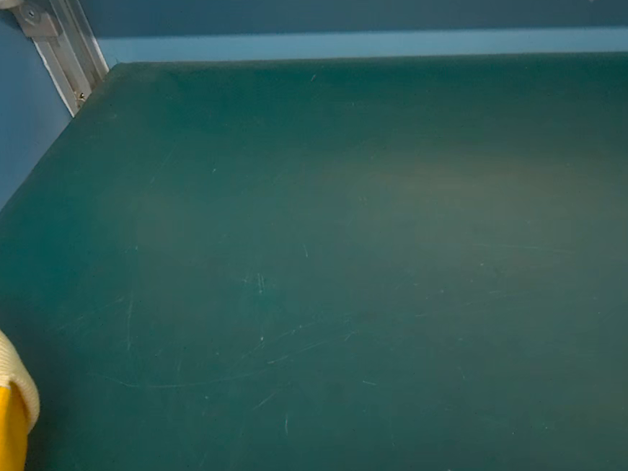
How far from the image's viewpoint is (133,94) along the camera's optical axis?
1.208ft

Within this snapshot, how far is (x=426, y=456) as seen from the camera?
0.166 meters

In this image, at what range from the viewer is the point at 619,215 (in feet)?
0.778

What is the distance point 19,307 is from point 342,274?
155mm

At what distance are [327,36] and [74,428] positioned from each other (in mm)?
302

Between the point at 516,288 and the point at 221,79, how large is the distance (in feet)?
0.835

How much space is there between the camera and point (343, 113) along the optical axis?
0.325m

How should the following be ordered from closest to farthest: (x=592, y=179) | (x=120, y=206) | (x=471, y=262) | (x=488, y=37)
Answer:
(x=471, y=262) < (x=592, y=179) < (x=120, y=206) < (x=488, y=37)

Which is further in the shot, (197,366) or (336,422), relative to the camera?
(197,366)

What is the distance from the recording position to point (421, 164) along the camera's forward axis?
0.282 meters

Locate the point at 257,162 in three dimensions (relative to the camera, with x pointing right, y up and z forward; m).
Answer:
(-0.032, 0.037, 0.301)

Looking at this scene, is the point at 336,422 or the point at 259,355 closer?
the point at 336,422

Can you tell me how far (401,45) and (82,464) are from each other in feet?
1.076

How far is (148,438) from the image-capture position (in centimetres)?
18.6

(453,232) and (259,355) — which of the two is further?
(453,232)

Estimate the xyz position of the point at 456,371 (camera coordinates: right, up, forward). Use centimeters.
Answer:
(5.9, -5.3, 18.9)

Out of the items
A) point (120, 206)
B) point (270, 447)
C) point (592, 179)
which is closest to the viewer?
point (270, 447)

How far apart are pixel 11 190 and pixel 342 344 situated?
284mm

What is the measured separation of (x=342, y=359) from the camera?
0.200m

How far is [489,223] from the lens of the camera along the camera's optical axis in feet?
0.803

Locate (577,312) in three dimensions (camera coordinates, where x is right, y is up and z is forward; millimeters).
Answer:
(116, -32, 201)

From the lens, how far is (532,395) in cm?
17.7

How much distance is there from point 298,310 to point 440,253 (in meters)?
0.074
